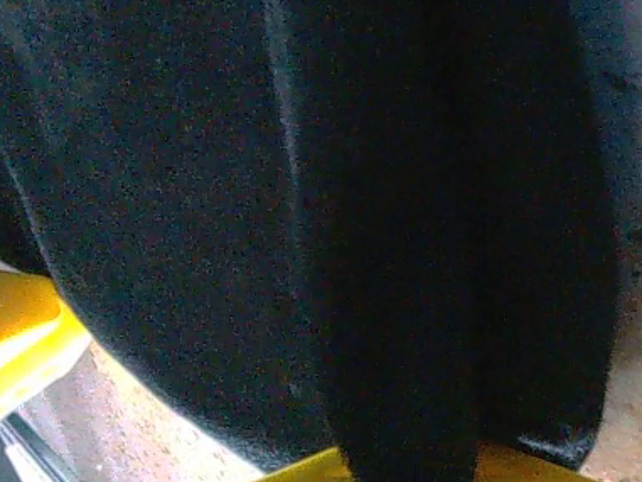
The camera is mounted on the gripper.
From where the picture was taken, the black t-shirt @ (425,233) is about 72 millimeters away.
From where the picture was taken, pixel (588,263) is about 70 millimeters away.
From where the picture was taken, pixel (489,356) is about 82 millimeters away.
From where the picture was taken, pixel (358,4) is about 65 millimeters away.
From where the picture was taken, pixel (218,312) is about 132 millimeters away.
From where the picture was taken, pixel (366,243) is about 72 millimeters away.
